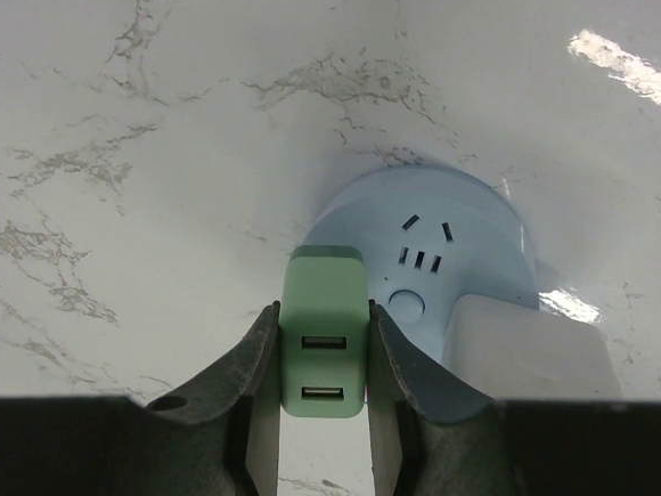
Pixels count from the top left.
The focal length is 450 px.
For this image, is the round pale-blue power strip at (431, 233) less than 60 millimetres away from the camera? Answer in JSON.
Answer: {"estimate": false}
For this image, is the green plug at (324, 332) less than 190 millimetres away from the camera? Answer in JSON.
Answer: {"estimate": true}
For this image, is the white block at (528, 350) less than 300 millimetres away from the camera? Answer in JSON.
Answer: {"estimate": true}
For this image, is the point at (294, 129) less than 400 millimetres away from the camera? Answer in JSON.
Answer: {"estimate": true}
For this image, is the point at (657, 59) less than 100 millimetres away from the camera? Answer in JSON.
Answer: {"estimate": false}
For this image, is the point at (26, 39) less than 400 millimetres away from the camera? Answer in JSON.
Answer: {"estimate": true}
Figure out whether the point at (261, 456) or the point at (227, 281) is nearer the camera. Answer in JSON.
Answer: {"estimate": "point at (261, 456)"}
Which of the point at (107, 128) and the point at (91, 338) is at the front, depth-wise? Answer in JSON.
Answer: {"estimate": "point at (107, 128)"}
